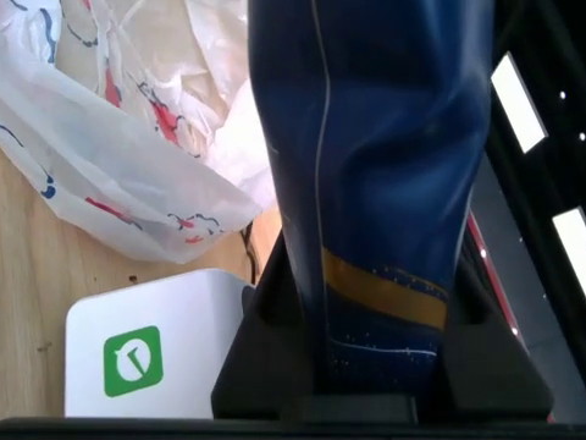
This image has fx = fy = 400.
- Do you think the blue tube @ (366,171) or the scanner box @ (155,355) is closer to the camera? Tell me briefly.
- Should be the blue tube.
- Do you think pixel (5,296) or pixel (256,133) is closer to the camera? Tell me briefly.
- Should be pixel (5,296).
- Do you think pixel (79,38) or pixel (33,259) is closer to the camera? Tell me briefly.
- Should be pixel (33,259).
- Do you think pixel (83,350) or pixel (166,203) is closer to the camera? Tell me briefly.
- Should be pixel (83,350).
